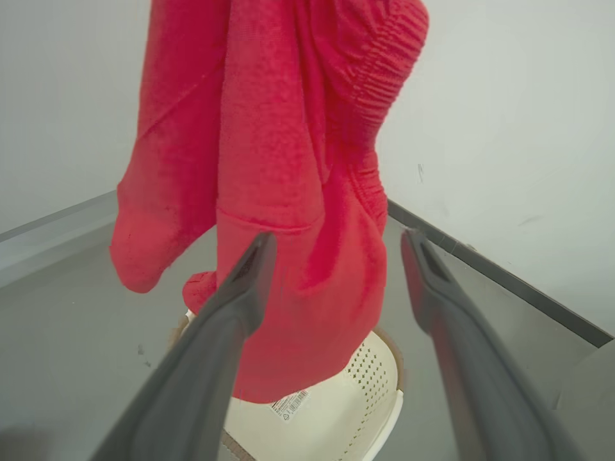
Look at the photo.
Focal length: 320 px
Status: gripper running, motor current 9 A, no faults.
**Find the difference in distance from the camera, the basket at pixel [373, 371] versus the red garment at pixel [270, 129]. Give it in mm.**
295 mm

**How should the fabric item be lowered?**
Slowly, keeping loose folds inside the rim.

**Give the depth of the spot at pixel [53, 72] relative to the camera. Give it in mm.**
584 mm

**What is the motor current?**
9 A

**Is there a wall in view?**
Yes, a pale wall is visible in the background.

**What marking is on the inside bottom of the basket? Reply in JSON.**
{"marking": "label with a barcode"}

**How far are the basket at pixel [373, 371] and the red garment at pixel [270, 129] from each other, in mm?**
390 mm

**Depth of the spot at pixel [87, 86] from the viewer, in mm?**
635 mm

